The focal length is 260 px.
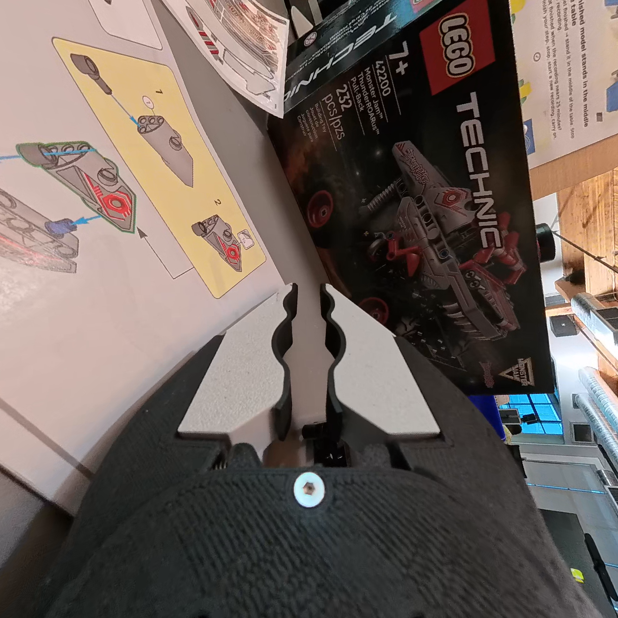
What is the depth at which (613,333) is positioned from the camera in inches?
147.94

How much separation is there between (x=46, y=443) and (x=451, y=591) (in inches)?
3.52

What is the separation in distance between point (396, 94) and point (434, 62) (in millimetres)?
22

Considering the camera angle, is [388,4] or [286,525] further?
[388,4]

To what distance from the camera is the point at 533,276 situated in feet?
0.561

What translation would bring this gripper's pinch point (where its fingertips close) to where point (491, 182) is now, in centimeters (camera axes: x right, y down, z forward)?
(10.9, -6.2, 0.2)

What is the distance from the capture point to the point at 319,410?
17.2 centimetres

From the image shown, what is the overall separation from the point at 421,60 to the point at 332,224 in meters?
0.102

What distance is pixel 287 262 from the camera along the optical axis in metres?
0.175

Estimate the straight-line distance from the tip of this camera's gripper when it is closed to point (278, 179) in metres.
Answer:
0.090

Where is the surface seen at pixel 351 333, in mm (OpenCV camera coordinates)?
(15, 9, 95)

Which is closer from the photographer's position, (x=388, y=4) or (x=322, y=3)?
(x=388, y=4)

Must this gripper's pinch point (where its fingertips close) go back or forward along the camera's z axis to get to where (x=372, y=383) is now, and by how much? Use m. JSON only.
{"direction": "back", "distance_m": 0.076}

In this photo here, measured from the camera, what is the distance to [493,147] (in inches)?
5.81

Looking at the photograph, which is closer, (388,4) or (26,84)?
(26,84)

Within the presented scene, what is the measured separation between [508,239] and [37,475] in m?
0.234

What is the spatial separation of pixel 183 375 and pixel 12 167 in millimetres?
71

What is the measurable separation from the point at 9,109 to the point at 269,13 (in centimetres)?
23.0

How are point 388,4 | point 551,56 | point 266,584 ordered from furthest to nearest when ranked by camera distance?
point 551,56 > point 388,4 > point 266,584

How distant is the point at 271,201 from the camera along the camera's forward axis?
17.3cm

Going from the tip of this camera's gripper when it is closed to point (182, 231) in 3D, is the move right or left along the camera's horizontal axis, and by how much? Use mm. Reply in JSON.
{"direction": "left", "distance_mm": 53}

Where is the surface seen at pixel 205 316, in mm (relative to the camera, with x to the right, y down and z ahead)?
(-44, 3, 110)

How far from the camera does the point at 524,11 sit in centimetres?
22.8

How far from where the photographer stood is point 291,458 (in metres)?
0.138

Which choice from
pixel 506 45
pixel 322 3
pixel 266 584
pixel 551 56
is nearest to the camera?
pixel 266 584

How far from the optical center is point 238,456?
0.190ft

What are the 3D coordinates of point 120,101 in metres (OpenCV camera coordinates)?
(-0.070, -0.077, 0.096)
